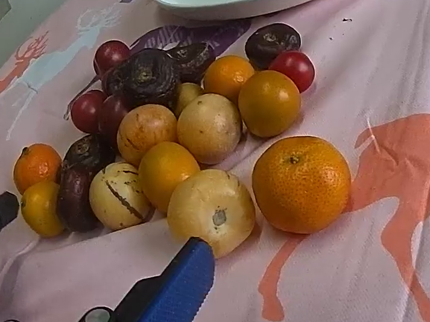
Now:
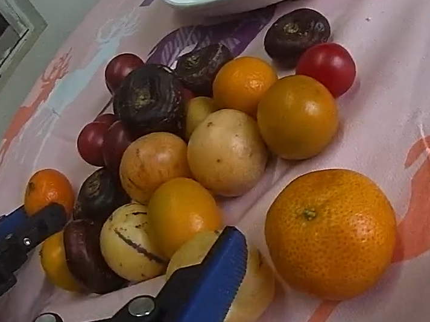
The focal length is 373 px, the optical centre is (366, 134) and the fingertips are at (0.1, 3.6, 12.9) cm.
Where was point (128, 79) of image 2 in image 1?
[131, 58]
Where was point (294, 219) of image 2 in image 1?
[281, 162]
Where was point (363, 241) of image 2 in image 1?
[329, 182]
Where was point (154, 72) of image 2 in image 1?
[157, 55]
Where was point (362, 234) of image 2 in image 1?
[329, 177]
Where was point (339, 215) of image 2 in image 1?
[315, 161]
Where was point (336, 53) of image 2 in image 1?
[301, 60]
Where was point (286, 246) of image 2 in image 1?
[272, 182]
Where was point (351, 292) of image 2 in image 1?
[317, 224]
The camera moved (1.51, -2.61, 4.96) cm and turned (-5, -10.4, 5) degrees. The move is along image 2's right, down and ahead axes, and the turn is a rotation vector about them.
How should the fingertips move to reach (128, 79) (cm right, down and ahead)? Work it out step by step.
Match in image 1: (131, 58)
Lens distortion: noticeable, but triangulation still works here
With the camera's turn undone = (131, 58) rotated by (5, 10.4, -5) degrees = (207, 49)
Disparity in x = 207 - 128 = 79 px
Pixels from centre = 207 - 366 = -159 px
Depth = (focal length * move right - pixels from centre * move ahead) / disparity = (373 * 1.51 - (-159) * 4.96) / 79 = (563.23 - (-788.64)) / 79 = 1351.87 / 79 = 17.1 cm
Right of the camera ≈ -12.9 cm
Down from the camera ≈ -3.0 cm
Offset = (right, down, depth) - fingertips = (-12.9, -3.0, 17.1) - (0.1, 3.6, 12.9) = (-13.0, -6.6, 4.2) cm
If I closed now, would that point be between the fingertips? no
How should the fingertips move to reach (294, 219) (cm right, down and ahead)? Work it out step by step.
Match in image 1: (281, 162)
Lens distortion: small
With the camera's turn undone = (281, 162) rotated by (5, 10.4, -5) degrees = (352, 133)
Disparity in y = 133 - 219 = -86 px
Pixels from centre = 133 - 134 = -1 px
Depth = (focal length * move down - pixels from centre * move ahead) / disparity = (373 * (-2.61) - (-1) * 4.96) / (-86) = (-973.53 - (-4.96)) / (-86) = -968.57 / (-86) = 11.3 cm
Right of the camera ≈ -2.3 cm
Down from the camera ≈ 2.7 cm
Offset = (right, down, depth) - fingertips = (-2.3, 2.7, 11.3) - (0.1, 3.6, 12.9) = (-2.4, -0.9, -1.6) cm
If I closed now, would that point be between the fingertips? maybe
